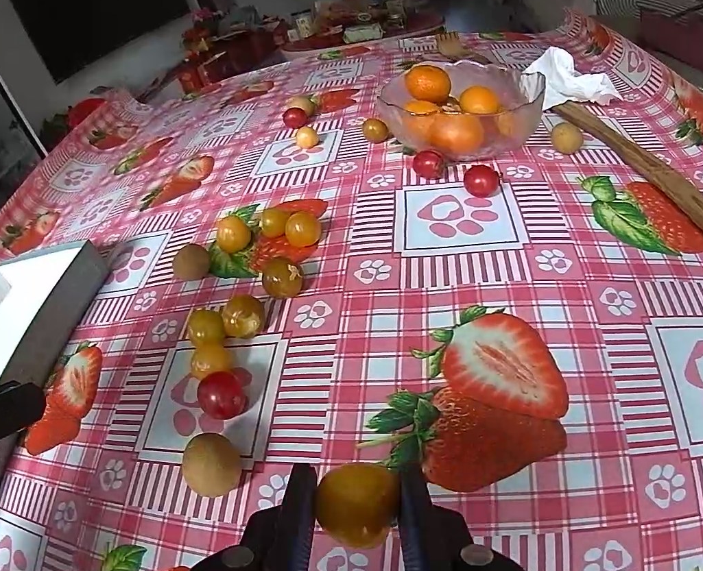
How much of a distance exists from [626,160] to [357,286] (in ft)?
0.74

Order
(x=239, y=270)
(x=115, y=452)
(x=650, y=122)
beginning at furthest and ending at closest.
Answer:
(x=650, y=122) → (x=239, y=270) → (x=115, y=452)

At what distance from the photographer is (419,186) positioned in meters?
0.28

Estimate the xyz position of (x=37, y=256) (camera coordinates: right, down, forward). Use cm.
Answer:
(-29.1, -4.4, 31.6)

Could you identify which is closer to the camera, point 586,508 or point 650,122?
point 586,508

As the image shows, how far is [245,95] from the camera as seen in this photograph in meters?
0.55

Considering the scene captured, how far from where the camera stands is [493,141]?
0.862 feet

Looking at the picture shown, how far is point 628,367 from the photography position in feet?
0.51

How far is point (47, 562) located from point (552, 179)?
38.1 cm

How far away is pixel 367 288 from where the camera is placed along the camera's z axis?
220 millimetres

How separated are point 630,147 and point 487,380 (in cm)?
24.0

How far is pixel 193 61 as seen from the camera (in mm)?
2824

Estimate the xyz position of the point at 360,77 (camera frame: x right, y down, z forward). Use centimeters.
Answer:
(1.1, -26.9, 49.3)

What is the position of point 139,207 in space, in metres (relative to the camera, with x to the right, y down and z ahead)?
(-0.208, -0.086, 0.380)

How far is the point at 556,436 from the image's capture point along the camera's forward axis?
0.14 m

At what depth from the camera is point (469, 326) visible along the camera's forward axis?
0.19 meters

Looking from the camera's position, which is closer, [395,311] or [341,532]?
[341,532]

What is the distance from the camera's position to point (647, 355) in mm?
155

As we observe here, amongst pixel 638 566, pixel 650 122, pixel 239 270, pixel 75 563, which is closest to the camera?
pixel 638 566

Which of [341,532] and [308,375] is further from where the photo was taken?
[308,375]

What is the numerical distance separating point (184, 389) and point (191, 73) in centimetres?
317.7

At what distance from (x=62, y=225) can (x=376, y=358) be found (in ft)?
1.50

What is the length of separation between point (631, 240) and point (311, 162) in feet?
0.80
